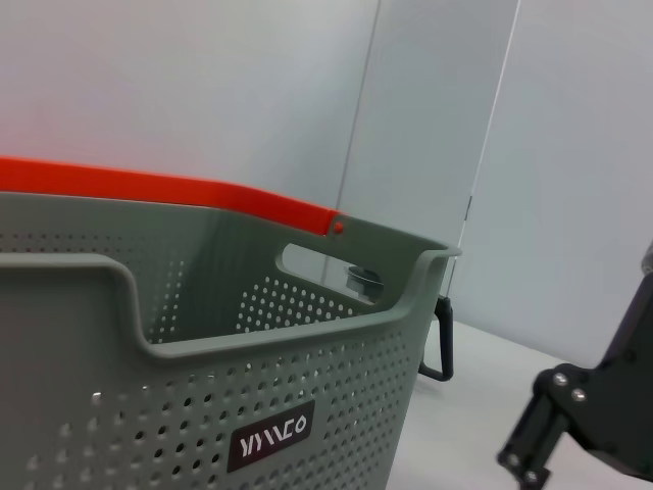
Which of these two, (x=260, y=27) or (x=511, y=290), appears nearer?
(x=260, y=27)

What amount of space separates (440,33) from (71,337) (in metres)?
0.716

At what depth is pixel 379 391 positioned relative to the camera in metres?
0.383

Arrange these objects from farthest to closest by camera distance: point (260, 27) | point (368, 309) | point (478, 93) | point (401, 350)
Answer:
point (478, 93) → point (260, 27) → point (368, 309) → point (401, 350)

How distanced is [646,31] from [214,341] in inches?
34.05

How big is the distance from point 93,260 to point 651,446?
0.827ft

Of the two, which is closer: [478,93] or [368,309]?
[368,309]

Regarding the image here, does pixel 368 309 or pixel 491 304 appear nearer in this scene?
pixel 368 309

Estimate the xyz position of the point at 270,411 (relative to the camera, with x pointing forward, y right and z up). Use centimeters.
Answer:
(29.9, -2.3, -7.8)

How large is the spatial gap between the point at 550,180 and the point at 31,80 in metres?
0.766

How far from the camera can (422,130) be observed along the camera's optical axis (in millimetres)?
843

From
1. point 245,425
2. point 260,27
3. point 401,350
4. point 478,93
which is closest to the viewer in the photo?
point 245,425

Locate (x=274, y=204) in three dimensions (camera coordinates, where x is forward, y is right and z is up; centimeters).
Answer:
(54.9, -4.0, 3.9)

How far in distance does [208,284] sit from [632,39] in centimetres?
71.0

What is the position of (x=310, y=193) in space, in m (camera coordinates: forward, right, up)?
(0.702, -0.010, 0.063)

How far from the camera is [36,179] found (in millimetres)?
442

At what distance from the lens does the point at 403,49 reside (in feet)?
2.487

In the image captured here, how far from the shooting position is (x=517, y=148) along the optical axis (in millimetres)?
993

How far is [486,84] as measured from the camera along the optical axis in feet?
3.096

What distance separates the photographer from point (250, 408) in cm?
28.7

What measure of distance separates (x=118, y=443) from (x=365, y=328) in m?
0.142

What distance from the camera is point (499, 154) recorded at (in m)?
1.012

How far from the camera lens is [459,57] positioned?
2.838ft
